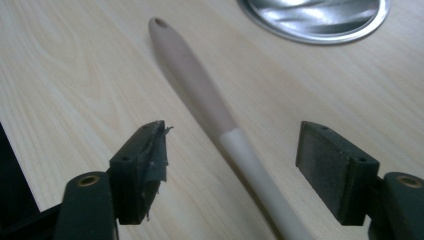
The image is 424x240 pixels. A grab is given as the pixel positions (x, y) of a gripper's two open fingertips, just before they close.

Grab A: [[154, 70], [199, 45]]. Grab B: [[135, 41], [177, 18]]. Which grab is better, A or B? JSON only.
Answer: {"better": "A", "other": "off_balance"}

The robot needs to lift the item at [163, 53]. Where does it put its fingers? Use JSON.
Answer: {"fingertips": [[148, 88], [227, 60]]}

